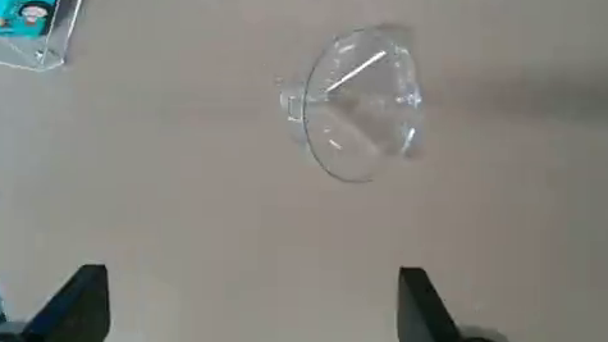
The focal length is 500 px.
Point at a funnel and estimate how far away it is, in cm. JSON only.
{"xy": [359, 103], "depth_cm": 42.0}
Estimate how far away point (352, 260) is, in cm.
47.5
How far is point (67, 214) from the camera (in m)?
0.628
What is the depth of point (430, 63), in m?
0.385
